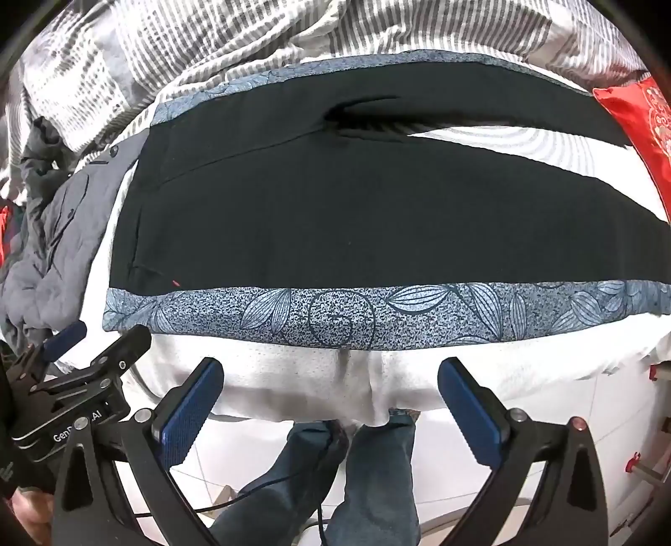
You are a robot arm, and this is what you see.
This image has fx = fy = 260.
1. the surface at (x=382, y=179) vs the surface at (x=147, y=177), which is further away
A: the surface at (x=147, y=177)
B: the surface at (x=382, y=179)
A
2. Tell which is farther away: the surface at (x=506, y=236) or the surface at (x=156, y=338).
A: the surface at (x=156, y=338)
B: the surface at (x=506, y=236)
A
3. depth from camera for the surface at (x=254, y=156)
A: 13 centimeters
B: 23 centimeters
B
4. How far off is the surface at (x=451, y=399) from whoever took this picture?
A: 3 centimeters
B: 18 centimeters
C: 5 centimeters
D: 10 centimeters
D
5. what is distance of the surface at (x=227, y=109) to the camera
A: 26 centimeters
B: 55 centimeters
A
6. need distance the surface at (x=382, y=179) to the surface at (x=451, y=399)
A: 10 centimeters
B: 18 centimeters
B
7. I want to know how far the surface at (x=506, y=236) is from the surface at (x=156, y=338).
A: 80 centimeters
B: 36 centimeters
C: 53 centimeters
B
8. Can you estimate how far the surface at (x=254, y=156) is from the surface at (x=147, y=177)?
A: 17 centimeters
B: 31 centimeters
A
